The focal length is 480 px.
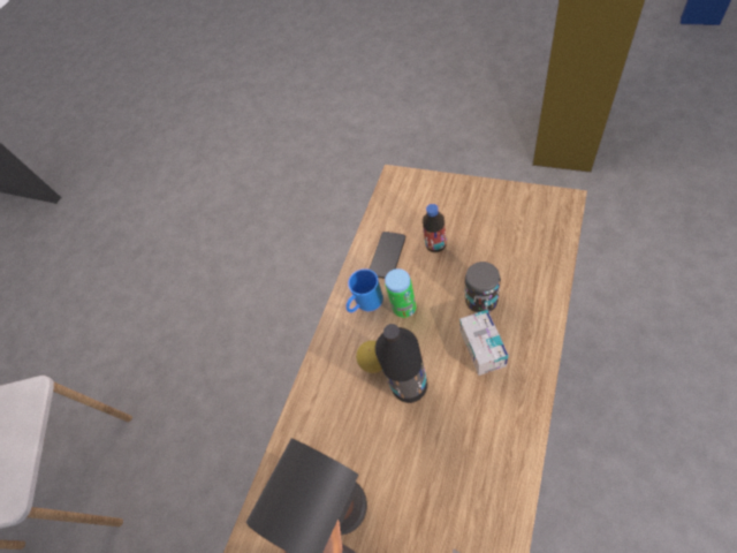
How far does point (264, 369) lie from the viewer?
1.926 metres

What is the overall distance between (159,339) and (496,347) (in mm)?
1586

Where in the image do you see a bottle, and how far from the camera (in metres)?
(434, 229), 1.216 metres

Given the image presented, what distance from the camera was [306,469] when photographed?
0.480m

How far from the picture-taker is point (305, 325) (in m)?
1.995

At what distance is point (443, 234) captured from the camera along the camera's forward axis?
4.114 ft

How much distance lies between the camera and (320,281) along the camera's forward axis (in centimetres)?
209.3

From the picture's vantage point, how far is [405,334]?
35.69 inches

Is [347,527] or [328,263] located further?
[328,263]

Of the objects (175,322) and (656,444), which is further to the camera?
(175,322)

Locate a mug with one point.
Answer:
(364, 285)

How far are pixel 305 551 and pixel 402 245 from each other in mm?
951

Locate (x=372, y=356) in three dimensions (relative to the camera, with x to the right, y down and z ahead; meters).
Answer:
(0.009, 0.186, 1.110)

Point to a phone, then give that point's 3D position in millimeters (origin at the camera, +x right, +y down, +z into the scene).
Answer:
(387,254), at (53, -62, 1323)

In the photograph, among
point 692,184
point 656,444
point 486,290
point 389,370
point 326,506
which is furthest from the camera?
point 692,184

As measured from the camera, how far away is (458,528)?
0.963 metres

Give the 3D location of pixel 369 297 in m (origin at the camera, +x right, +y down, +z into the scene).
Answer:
(0.001, 0.053, 1.191)

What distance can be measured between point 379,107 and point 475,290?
1.787m

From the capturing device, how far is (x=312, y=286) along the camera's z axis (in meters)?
2.088

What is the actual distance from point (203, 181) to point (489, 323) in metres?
1.966
